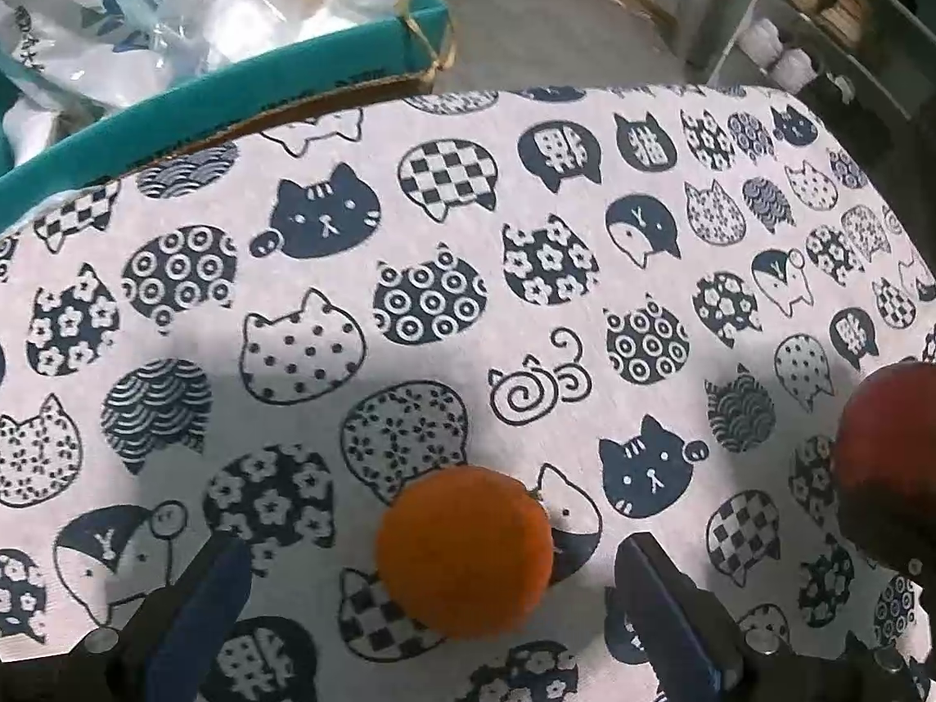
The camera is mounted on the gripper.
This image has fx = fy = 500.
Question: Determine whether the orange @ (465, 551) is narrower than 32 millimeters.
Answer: No

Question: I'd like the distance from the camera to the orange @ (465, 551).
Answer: 11.3 centimeters

